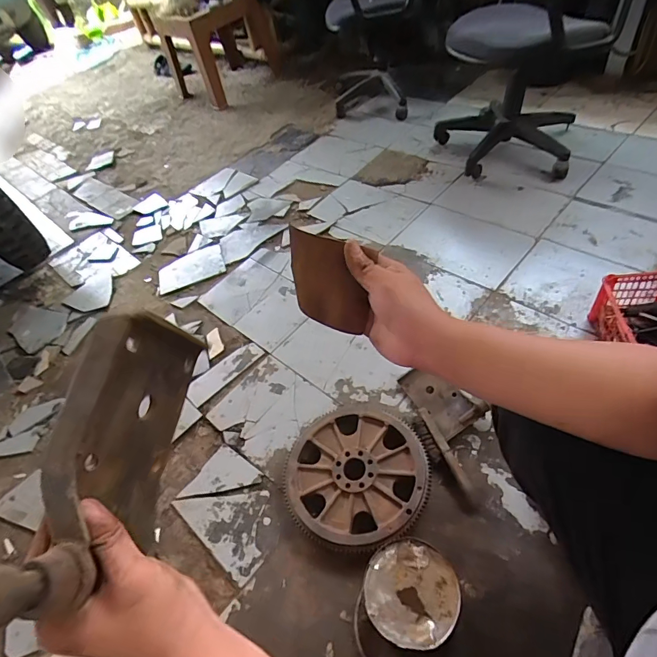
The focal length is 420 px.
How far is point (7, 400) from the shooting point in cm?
121.6

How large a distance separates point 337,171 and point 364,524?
1.296 m

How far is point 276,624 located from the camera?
808 mm

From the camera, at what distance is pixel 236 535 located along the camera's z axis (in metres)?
0.906

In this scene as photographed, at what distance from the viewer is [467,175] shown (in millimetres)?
1263

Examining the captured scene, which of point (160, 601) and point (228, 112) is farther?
point (228, 112)

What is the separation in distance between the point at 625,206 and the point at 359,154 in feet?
3.111

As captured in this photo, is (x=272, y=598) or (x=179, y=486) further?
(x=179, y=486)

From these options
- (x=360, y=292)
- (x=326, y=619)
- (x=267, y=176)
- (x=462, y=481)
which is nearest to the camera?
(x=360, y=292)

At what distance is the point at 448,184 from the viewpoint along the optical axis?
4.386 ft

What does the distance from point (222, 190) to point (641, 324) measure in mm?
1471

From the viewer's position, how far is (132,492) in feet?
1.123

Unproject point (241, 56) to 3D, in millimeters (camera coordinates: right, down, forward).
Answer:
(-477, -1498, 2311)

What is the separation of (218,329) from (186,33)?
61.02 inches

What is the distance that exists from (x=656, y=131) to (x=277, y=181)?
1.216m

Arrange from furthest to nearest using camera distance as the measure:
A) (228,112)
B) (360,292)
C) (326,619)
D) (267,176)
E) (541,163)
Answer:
1. (228,112)
2. (267,176)
3. (541,163)
4. (326,619)
5. (360,292)

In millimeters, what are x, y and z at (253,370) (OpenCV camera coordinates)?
(-208, 116, 1165)

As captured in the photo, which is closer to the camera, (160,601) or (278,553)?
(160,601)

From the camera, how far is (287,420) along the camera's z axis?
105.4 centimetres

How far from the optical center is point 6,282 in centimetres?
152.5

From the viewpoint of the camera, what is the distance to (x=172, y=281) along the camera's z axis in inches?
56.29

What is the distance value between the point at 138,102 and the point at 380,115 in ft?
4.801

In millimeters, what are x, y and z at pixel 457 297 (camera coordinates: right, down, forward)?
(353, -84, 1153)
